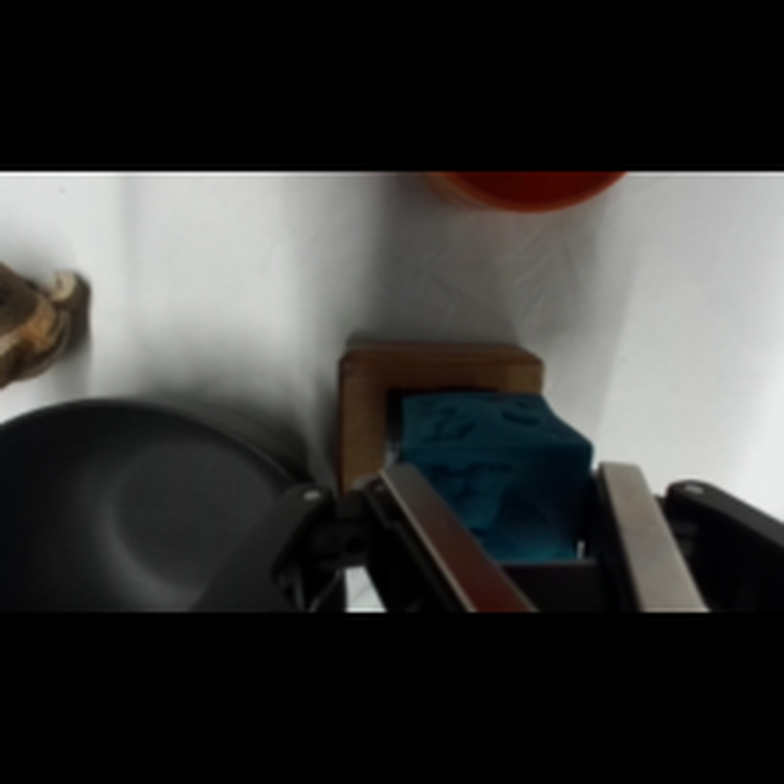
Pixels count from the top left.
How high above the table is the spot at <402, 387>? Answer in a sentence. Its height is 1.4 inches.
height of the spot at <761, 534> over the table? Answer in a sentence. It's 5.2 inches up.
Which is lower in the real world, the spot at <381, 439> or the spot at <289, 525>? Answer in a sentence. The spot at <381, 439> is lower.
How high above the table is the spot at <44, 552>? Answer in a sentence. Its height is 0.9 inches.
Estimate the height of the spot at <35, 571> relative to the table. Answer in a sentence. It's 1.1 inches up.
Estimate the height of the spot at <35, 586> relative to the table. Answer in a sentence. It's 1.1 inches up.
